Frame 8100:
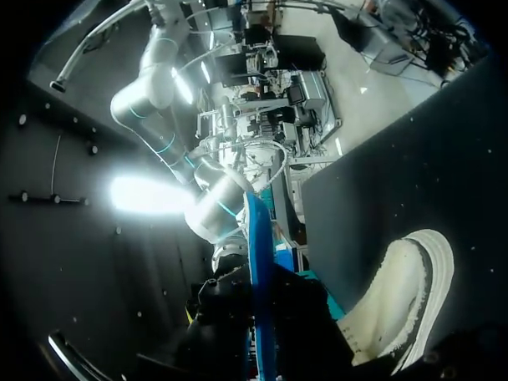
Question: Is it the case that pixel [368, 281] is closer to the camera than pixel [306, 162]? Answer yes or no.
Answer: Yes

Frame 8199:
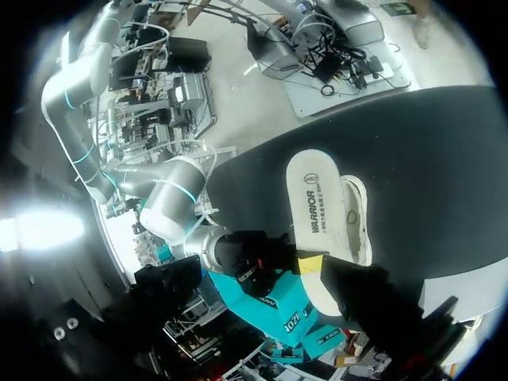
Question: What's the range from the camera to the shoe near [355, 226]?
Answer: 0.29 meters

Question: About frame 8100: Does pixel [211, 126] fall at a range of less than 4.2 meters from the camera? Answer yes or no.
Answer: Yes

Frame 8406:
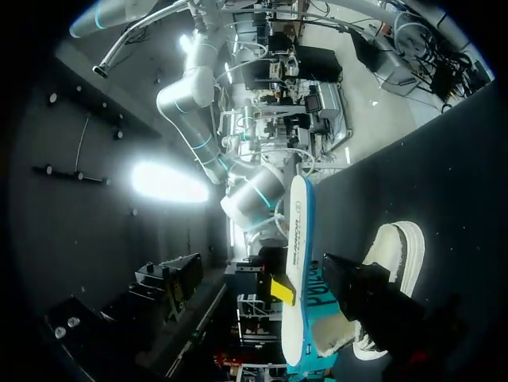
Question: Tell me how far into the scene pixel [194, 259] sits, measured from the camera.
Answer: 0.09 meters

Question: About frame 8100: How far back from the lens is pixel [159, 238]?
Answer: 2.52 meters

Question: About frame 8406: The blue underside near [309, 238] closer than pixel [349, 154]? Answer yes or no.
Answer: Yes

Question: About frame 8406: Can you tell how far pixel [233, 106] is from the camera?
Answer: 4.15 meters

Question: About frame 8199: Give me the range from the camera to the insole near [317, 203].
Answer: 0.18 meters

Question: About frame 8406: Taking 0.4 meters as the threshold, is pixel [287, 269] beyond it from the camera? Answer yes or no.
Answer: No

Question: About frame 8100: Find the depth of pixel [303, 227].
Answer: 1.29 meters

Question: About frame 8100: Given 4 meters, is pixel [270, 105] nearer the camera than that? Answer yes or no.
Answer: Yes

